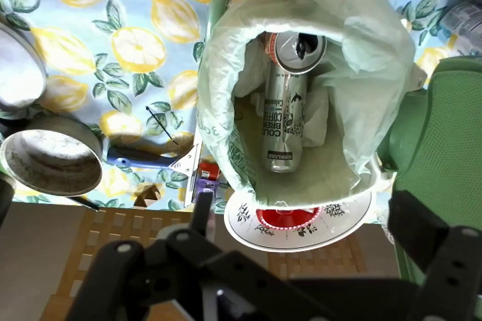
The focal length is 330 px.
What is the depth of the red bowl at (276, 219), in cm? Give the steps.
Physical size ≈ 12.8 cm
Edge pixels: (258, 220), (315, 218)
Size in the image = √((315 − 258)² + (220 − 218)²) = 57 px
Depth = focal length × physical size ÷ size in the image = 330 × 12.8 ÷ 57 = 74.1 cm
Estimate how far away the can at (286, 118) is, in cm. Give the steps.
Physical size ≈ 5.6 cm
Edge pixels: (263, 117), (303, 120)
Size in the image = √((303 − 263)² + (120 − 117)²) = 40 px
Depth = focal length × physical size ÷ size in the image = 330 × 5.6 ÷ 40 = 46.2 cm
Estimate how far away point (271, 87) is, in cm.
44.6
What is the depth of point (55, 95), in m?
0.545
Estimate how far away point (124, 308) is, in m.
0.086
